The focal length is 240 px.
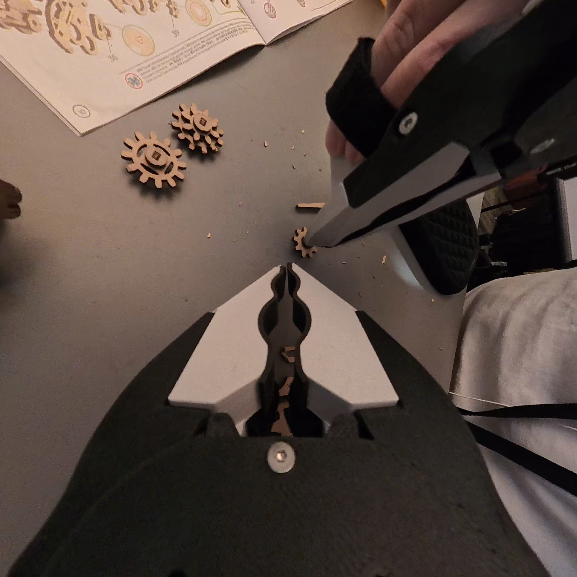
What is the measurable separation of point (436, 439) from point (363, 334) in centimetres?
3.5

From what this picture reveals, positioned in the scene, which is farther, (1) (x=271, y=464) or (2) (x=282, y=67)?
(2) (x=282, y=67)

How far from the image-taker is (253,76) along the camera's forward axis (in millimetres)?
174

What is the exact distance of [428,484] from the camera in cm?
4.6

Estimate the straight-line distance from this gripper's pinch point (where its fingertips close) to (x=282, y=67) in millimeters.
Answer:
162

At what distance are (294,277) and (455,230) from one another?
0.854 ft

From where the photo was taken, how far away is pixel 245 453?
0.167 ft

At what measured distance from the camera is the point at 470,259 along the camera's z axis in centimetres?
29.9

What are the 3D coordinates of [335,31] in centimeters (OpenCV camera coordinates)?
(4.4, -24.2, 22.8)

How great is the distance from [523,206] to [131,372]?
278.1 centimetres

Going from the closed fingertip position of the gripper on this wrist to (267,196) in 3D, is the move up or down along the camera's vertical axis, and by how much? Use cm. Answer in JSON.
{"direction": "up", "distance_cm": 5.1}

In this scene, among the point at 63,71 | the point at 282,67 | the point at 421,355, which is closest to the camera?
the point at 63,71

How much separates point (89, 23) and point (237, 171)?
94 millimetres

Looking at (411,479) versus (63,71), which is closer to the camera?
(411,479)

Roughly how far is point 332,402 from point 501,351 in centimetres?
29.6

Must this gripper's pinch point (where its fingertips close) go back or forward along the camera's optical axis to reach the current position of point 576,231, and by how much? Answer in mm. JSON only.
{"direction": "forward", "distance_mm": 403}

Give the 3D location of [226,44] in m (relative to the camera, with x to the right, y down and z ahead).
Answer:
(-0.040, -0.157, 0.156)

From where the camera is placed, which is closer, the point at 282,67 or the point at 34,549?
the point at 34,549

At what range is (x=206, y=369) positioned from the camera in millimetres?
73

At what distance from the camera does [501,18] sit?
0.066 meters

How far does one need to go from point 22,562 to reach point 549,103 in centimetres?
14.6

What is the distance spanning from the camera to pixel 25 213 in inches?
4.08

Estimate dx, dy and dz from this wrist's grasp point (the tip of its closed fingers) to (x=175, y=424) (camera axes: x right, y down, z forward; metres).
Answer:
(-0.027, 0.048, -0.093)

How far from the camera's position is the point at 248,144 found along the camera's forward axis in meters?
0.167

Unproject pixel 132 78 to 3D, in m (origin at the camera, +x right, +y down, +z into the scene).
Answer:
(-0.084, -0.112, 0.130)

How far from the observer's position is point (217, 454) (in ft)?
0.166

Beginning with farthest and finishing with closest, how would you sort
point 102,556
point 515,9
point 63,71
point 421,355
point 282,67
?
1. point 421,355
2. point 282,67
3. point 63,71
4. point 515,9
5. point 102,556
